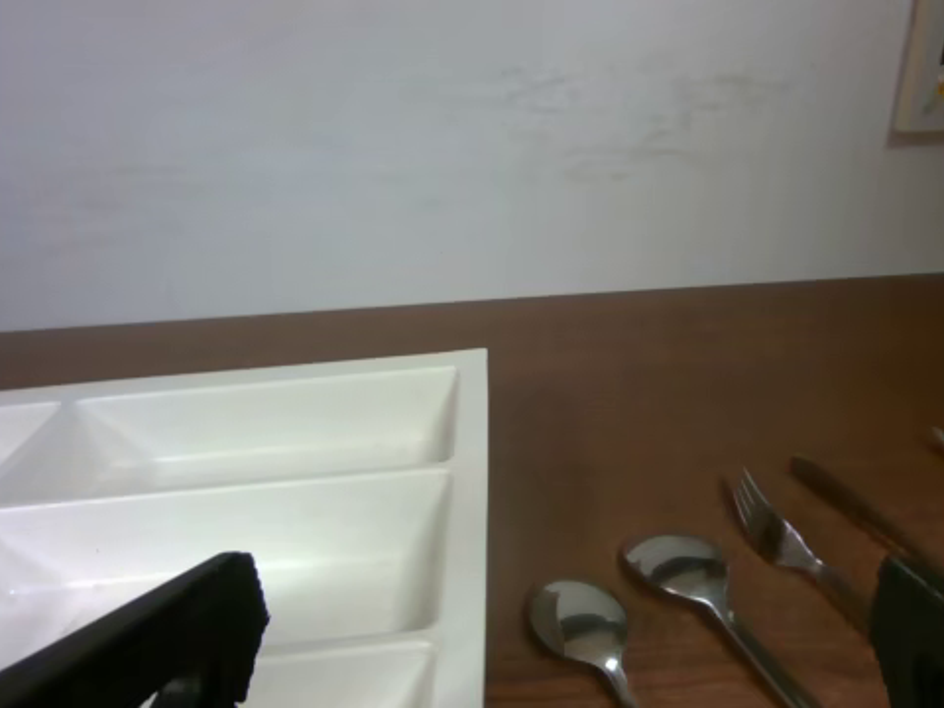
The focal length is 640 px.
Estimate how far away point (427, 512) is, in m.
0.33
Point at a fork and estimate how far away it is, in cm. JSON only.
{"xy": [781, 547], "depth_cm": 32.3}
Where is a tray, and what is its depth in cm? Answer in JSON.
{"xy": [46, 541], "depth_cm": 31.9}
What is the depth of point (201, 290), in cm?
60.4
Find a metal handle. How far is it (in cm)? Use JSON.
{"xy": [771, 671], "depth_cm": 26.5}
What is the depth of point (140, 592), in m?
0.32
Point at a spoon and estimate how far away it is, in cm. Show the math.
Pixel: (575, 610)
Edges: (577, 659), (619, 604)
Size in pixels = √((619 - 577)² + (659 - 604)²) = 69 px
Actual size ≈ 3.2 cm
Distance = focal length · actual size / size in pixels = 640 · 3.2 / 69 = 29.7 cm
